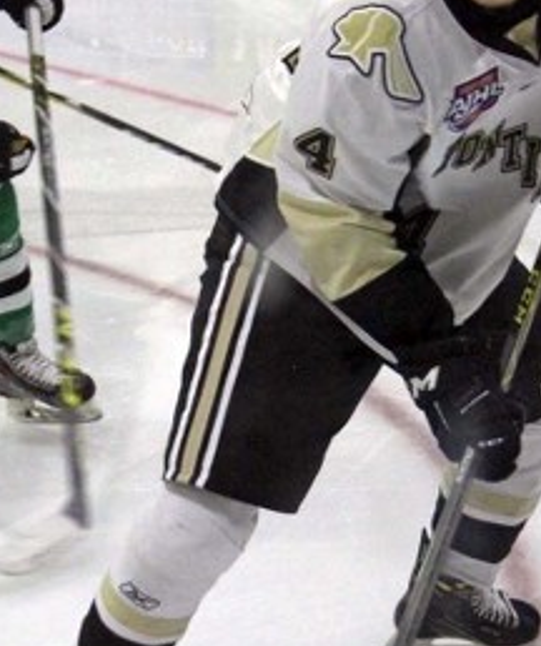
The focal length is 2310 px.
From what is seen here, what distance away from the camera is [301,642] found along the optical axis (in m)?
3.03

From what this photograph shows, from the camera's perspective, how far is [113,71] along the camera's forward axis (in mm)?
5921

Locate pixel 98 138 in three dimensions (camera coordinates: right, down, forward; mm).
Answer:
(-400, -429, 5403)

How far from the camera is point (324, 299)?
245 cm

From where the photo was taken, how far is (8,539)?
337 centimetres

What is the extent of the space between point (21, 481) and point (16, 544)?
0.79 ft

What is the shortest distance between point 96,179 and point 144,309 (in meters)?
0.86

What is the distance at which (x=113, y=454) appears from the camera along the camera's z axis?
365cm

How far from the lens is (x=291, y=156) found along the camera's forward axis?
2.35 metres

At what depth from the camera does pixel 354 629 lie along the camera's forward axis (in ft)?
10.0

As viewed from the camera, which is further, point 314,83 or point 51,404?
point 51,404

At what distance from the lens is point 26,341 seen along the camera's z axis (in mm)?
3832

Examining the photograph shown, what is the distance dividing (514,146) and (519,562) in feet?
2.95

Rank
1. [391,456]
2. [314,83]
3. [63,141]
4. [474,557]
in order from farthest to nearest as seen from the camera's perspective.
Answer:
[63,141] → [391,456] → [474,557] → [314,83]

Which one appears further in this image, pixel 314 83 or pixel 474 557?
pixel 474 557

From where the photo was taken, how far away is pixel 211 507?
2539mm

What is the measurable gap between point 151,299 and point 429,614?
152 centimetres

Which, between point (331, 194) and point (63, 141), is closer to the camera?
point (331, 194)

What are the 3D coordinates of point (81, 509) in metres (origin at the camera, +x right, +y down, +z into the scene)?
(-0.28, 0.28, 3.43)

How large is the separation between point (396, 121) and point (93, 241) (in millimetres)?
2436

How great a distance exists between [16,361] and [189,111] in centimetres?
183

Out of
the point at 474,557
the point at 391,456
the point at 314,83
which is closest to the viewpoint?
the point at 314,83

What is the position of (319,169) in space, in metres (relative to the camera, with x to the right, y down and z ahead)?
(0.05, -0.15, 2.32)
